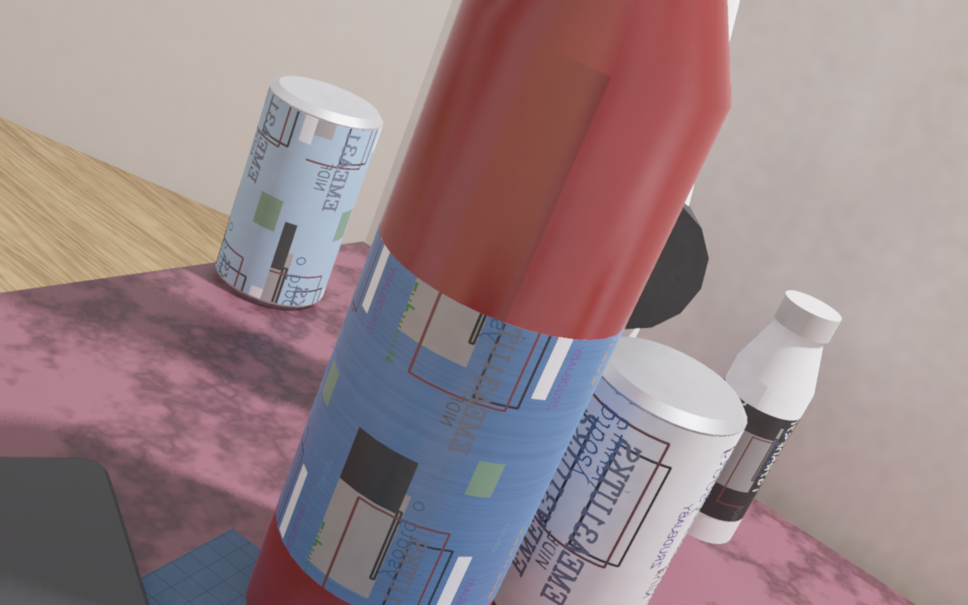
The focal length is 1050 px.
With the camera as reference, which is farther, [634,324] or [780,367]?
[780,367]

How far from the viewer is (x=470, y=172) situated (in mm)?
297

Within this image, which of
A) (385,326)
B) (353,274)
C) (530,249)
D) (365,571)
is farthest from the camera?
(353,274)

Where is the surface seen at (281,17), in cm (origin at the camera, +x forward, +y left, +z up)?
(280.9, 54.4, 76.5)

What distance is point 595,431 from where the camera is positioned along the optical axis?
396mm

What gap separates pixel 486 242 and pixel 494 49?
5.4 cm

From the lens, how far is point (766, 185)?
61.2cm

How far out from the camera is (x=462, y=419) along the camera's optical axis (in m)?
0.319

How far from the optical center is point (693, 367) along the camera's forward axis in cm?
42.7

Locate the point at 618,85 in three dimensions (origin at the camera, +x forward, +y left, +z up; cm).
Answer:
(27.9, -3.6, 5.8)

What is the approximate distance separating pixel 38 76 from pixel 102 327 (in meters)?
2.764

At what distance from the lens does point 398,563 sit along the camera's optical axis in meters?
0.341

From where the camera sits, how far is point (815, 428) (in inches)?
24.28

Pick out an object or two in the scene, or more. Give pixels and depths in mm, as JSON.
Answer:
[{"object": "bottle", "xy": [768, 405], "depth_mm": 523}]

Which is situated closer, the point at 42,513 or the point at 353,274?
the point at 42,513

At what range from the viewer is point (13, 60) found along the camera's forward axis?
9.763 feet

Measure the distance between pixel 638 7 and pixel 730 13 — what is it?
0.538 feet

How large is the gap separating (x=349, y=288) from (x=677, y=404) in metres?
0.328
